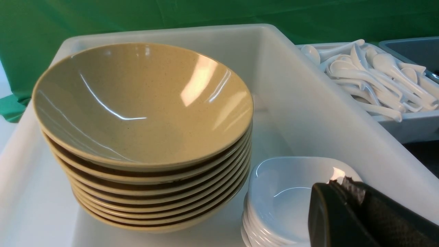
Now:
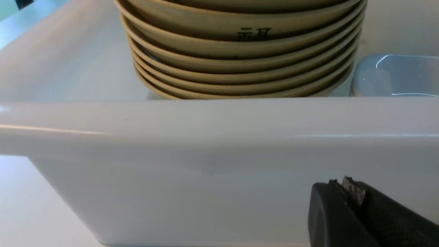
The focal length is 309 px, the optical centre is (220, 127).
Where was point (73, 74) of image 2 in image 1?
[26, 212]
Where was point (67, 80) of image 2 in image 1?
[22, 220]
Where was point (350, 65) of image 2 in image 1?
[248, 172]
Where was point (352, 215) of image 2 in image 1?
on the gripper
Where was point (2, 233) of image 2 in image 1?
out of view
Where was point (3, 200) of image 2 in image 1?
out of view
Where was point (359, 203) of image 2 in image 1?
on the gripper
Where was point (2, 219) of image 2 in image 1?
out of view
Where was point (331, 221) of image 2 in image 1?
on the gripper
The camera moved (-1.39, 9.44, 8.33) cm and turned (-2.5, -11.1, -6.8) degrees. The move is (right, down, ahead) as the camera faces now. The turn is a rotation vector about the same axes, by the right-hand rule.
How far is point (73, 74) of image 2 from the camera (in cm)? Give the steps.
Same point in image 1: (26, 212)
Lens distortion: small
Corrected for the turn = (26, 212) rotated by (2.5, 11.1, 6.8) degrees = (96, 173)
Shift in y = 173 - 74 = 99 px
Pixels from centre = 173 - 127 = 46 px
Depth = (focal length × move down - pixels from centre × move ahead) / shift = (309 × 9.44 - 46 × 8.33) / 99 = (2916.96 - 383.18) / 99 = 2533.78 / 99 = 25.6 cm
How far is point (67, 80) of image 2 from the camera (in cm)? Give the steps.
Same point in image 1: (22, 220)
Lens distortion: small
Corrected for the turn = (22, 220) rotated by (2.5, 11.1, 6.8) degrees = (92, 179)
Shift in y = 179 - 80 = 99 px
Pixels from centre = 179 - 127 = 52 px
Depth = (focal length × move down - pixels from centre × move ahead) / shift = (309 × 9.44 - 52 × 8.33) / 99 = (2916.96 - 433.16) / 99 = 2483.8 / 99 = 25.1 cm
